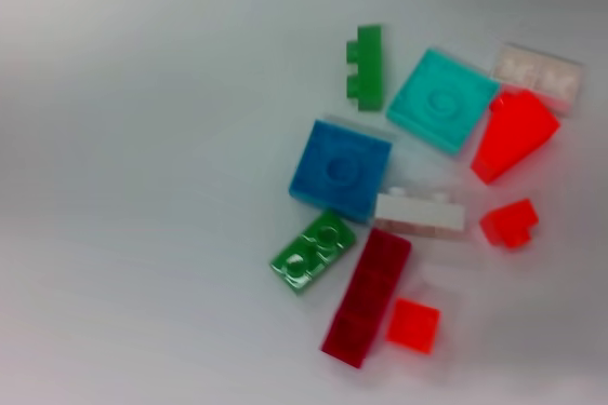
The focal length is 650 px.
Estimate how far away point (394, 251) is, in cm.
23.5
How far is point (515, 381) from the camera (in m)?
0.224
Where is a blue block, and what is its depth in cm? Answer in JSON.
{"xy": [340, 169], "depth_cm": 24.7}
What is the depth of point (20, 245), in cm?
26.4
